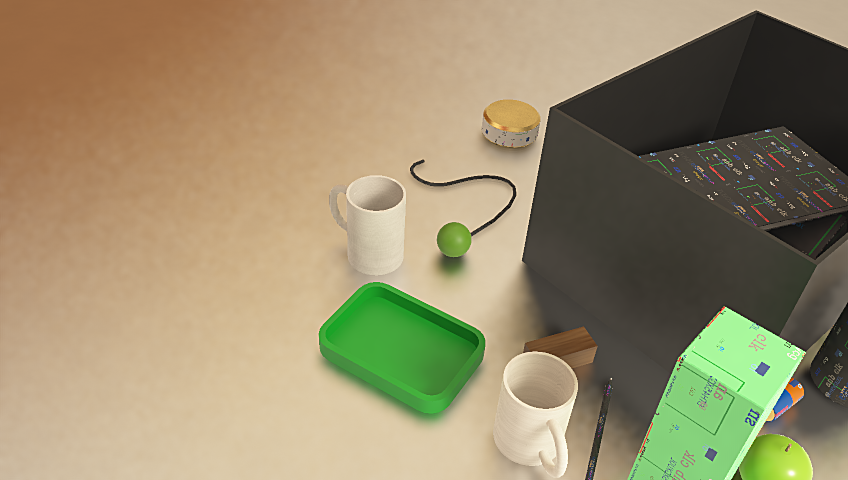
1. Tell me the distance from the camera to the can at 511,123. (in millimetres) Format: JSON
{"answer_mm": 1111}
2. What's the depth to the book at 760,177, in millimetres? Format: JSON
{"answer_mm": 878}
3. What is the distance between the camera and the block at 566,346, in millimetres? Format: JSON
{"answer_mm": 810}
4. Which is nearer to us in this shot, the surface at 616,13 or the tray at 403,346? Format: JSON
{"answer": "tray at 403,346"}
